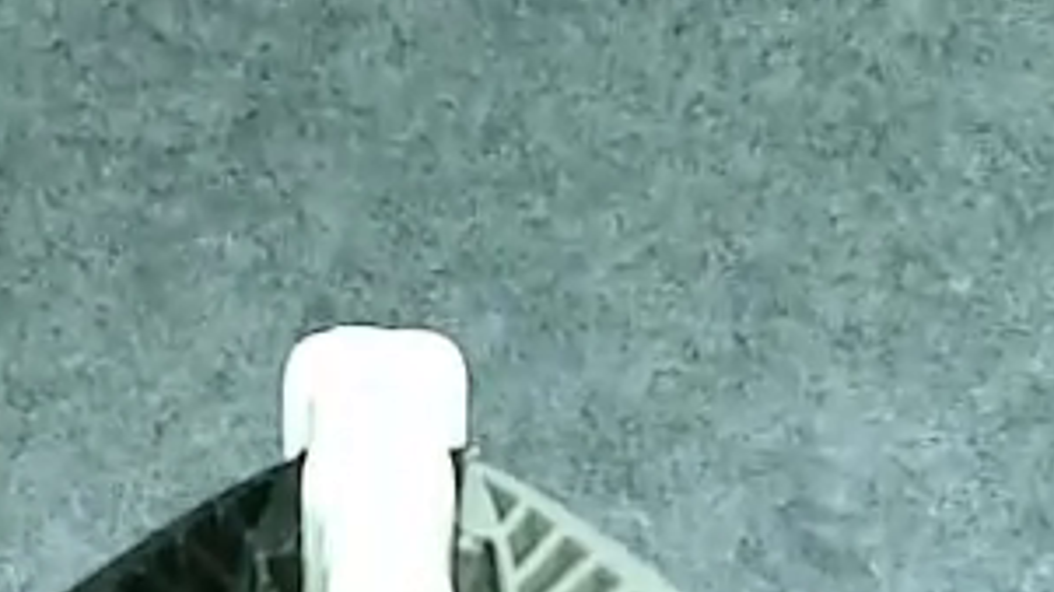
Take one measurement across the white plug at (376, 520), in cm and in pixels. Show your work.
Real span ≈ 1.2 cm
Edge pixels: (302, 520), (456, 520)
Span in pixels = 456 - 302 = 154 px
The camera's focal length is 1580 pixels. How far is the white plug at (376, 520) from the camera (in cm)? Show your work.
Distance from the camera = focal length * real span / span in pixels = 1580 * 1.2 / 154 = 12.3 cm
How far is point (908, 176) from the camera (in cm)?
23.1
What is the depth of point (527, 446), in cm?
23.0
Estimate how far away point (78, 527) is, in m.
0.232
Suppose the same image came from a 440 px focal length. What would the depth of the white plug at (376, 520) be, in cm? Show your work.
Distance from the camera = focal length * real span / span in pixels = 440 * 1.2 / 154 = 3.4 cm
